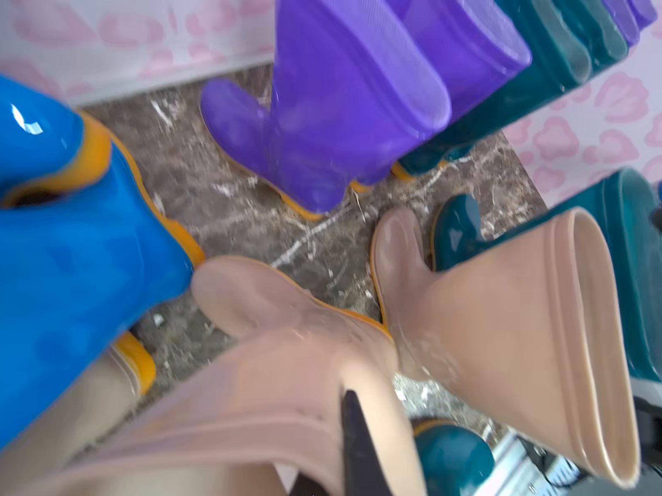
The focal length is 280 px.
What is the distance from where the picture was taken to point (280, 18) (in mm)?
227

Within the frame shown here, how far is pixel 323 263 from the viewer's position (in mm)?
427

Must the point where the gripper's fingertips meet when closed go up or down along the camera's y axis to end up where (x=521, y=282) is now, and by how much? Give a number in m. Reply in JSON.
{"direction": "up", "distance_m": 0.024}

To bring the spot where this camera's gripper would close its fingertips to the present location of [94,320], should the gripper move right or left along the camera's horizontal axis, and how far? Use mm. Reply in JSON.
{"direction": "left", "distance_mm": 187}

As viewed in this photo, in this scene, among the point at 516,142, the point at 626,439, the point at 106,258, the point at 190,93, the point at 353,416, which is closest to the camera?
the point at 353,416

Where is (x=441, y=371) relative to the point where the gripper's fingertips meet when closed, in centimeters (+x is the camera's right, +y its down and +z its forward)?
(11.6, 7.4, 20.0)

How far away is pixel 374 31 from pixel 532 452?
2.001 feet

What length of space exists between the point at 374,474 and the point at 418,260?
362 millimetres

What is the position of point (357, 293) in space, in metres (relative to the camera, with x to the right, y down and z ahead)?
(0.042, 0.066, 0.430)

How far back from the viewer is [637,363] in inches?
7.88

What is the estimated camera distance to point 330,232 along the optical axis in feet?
1.45

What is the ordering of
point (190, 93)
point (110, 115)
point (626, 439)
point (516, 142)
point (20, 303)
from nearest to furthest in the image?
point (626, 439)
point (20, 303)
point (110, 115)
point (190, 93)
point (516, 142)

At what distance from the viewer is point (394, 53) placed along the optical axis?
19.0cm

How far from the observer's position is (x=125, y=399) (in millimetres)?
275

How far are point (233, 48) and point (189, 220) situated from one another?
0.29 meters

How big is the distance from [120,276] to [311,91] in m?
0.23

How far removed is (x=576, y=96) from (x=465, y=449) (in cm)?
64.7

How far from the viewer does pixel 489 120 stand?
1.084 feet

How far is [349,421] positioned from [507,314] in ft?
0.66

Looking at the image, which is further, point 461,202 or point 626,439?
point 461,202

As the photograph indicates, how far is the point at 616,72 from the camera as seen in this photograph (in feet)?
1.58

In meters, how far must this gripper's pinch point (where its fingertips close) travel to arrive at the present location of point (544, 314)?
0.18

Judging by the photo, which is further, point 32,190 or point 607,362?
point 32,190

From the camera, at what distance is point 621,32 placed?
0.30 metres

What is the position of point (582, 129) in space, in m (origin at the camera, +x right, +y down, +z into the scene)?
(0.519, -0.229, 0.555)

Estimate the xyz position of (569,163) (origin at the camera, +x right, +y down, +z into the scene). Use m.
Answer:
(0.528, -0.175, 0.598)

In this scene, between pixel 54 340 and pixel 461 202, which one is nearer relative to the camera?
pixel 54 340
